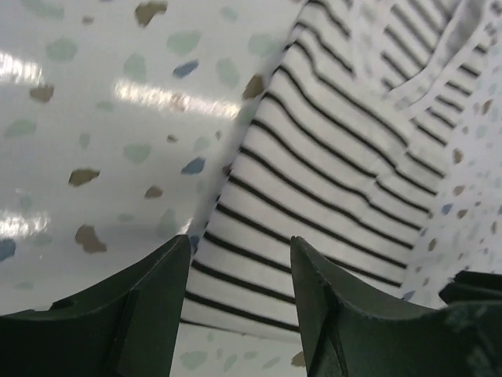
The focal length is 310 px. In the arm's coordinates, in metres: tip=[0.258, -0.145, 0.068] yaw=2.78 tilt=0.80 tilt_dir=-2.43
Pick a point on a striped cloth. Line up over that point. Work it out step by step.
Striped cloth: pixel (339, 168)
Where the gripper would land: (202, 215)
Error right in the picture ≈ 0.113 m
Error up in the picture ≈ 0.028 m
Picture right, in the arm's axes = (cos(yaw), sin(yaw)) = (cos(2.78), sin(2.78)) = (-0.935, 0.354)
Picture up, in the arm's axes = (-sin(yaw), cos(yaw)) = (-0.354, -0.935)
Move = error right × picture right + error up × picture up = 0.113 × (-0.935, 0.354) + 0.028 × (-0.354, -0.935) = (-0.116, 0.014) m
New position = tip + move = (0.258, -0.145) + (-0.116, 0.014) = (0.142, -0.131) m
Length of the move = √((-0.116)² + 0.014²) = 0.117 m
Lined up before the move (within 0.02 m)? 0.117 ≥ 0.02, so no
